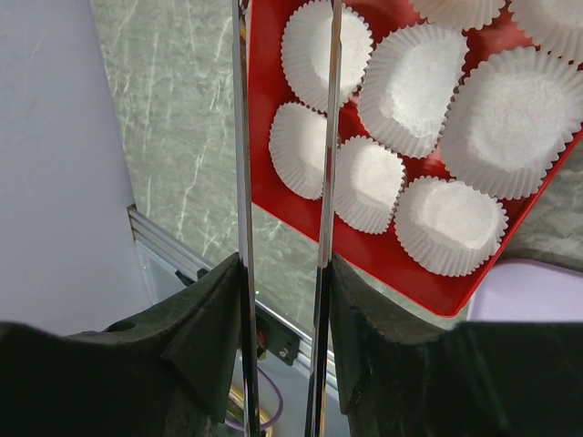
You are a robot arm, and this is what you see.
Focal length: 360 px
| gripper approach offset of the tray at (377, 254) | 7.9 cm |
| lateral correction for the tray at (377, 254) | right |
